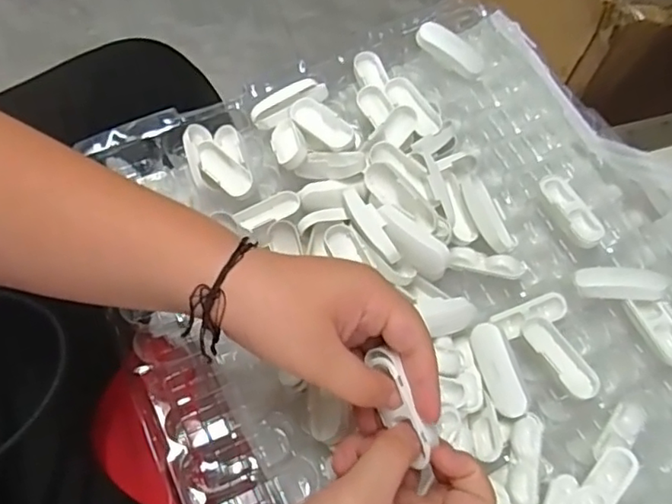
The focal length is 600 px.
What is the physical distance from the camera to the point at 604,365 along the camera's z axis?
0.441 meters

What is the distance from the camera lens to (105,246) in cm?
29.4

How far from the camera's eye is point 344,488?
0.945 feet

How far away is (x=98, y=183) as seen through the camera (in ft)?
1.027

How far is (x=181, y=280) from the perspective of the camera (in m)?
0.296

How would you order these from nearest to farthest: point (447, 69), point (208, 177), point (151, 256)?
point (151, 256)
point (208, 177)
point (447, 69)

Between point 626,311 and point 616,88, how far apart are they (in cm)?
52.4

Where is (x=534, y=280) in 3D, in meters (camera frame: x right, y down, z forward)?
(0.152, 0.022, 0.460)

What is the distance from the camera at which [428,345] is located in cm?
31.3

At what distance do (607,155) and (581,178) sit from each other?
2.7cm

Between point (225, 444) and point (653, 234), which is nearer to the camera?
point (225, 444)

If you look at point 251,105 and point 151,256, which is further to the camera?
point 251,105

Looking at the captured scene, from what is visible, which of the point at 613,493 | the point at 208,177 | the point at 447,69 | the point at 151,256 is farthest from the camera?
the point at 447,69

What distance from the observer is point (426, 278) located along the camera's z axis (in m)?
0.430

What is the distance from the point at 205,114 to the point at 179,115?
21 mm

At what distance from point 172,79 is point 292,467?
0.453 m

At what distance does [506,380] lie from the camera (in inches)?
15.80

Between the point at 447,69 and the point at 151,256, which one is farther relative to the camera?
the point at 447,69

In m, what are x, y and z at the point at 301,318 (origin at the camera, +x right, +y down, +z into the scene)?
(-0.017, 0.034, 0.299)

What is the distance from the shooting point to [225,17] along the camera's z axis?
1393 millimetres

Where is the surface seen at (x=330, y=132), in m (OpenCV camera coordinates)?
(-0.005, -0.100, 0.504)

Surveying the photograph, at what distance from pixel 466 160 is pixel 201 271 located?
273 millimetres

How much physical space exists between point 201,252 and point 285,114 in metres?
0.234
